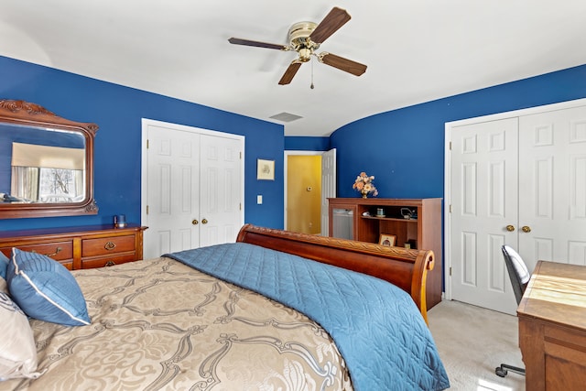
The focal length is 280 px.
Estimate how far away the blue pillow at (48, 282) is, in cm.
102.0
